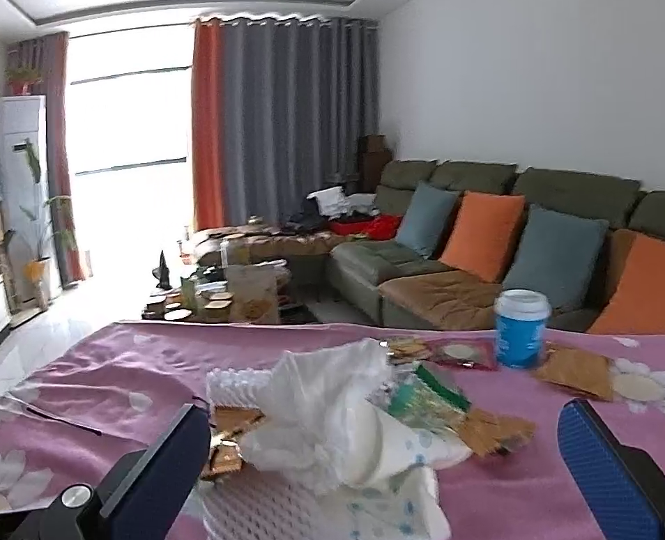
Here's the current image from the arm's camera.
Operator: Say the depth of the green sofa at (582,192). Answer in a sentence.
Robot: I'd estimate 1.57 m.
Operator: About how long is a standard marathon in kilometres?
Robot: About 42.2 km
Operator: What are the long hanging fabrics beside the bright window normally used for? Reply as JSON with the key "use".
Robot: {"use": "blocking light and giving privacy"}
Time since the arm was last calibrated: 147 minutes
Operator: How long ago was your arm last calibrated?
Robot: 147 minutes ago
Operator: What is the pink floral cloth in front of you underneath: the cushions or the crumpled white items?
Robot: The crumpled white items
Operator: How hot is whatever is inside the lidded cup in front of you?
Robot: I can't tell the temperature of the cup's contents from a photo.
